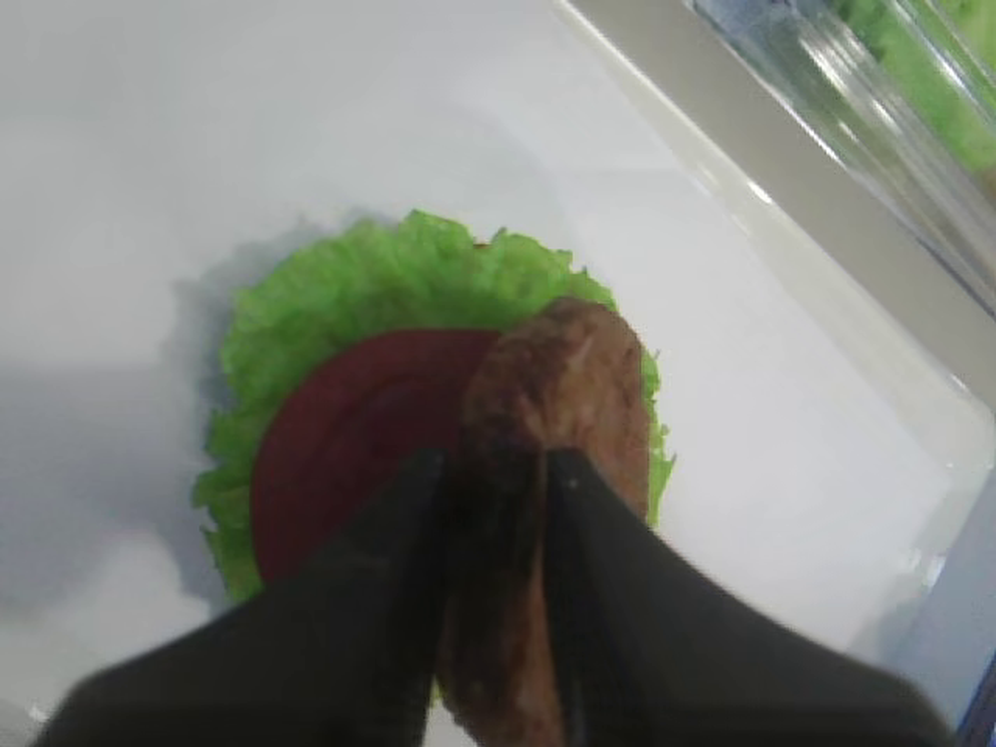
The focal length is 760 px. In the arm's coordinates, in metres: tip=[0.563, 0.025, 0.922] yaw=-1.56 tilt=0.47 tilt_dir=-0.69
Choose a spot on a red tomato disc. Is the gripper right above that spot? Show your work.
Red tomato disc: pixel (382, 403)
Where the gripper would land: (499, 505)
Offset right in the picture: about -0.010 m
Offset up in the picture: about 0.011 m
Picture right, in the arm's axes = (cos(yaw), sin(yaw)) = (cos(-1.56), sin(-1.56)) = (0.011, -1.000)
Picture up, in the arm's axes = (-sin(yaw), cos(yaw)) = (1.000, 0.011)
Move = offset right * picture right + offset up * picture up = -0.010 * (0.011, -1.000) + 0.011 * (1.000, 0.011) = (0.011, 0.010) m
Target = tip + move = (0.563, 0.025) + (0.011, 0.010) = (0.574, 0.035) m
Distance to move = sqrt(0.011^2 + 0.010^2) = 0.015 m
Lined up (within 0.02 m)? 0.015 < 0.02, so yes
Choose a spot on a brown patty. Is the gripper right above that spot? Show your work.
Brown patty: pixel (554, 385)
Where the gripper would land: (499, 505)
Offset right in the picture: about 0.010 m
Offset up in the picture: about 0.019 m
Picture right, in the arm's axes = (cos(yaw), sin(yaw)) = (cos(-1.56), sin(-1.56)) = (0.011, -1.000)
Picture up, in the arm's axes = (-sin(yaw), cos(yaw)) = (1.000, 0.011)
Move = offset right * picture right + offset up * picture up = 0.010 * (0.011, -1.000) + 0.019 * (1.000, 0.011) = (0.019, -0.010) m
Target = tip + move = (0.563, 0.025) + (0.019, -0.010) = (0.582, 0.015) m
Distance to move = sqrt(0.019^2 + (-0.010)^2) = 0.021 m
Lined up (within 0.02 m)? 0.021 >= 0.02, so no
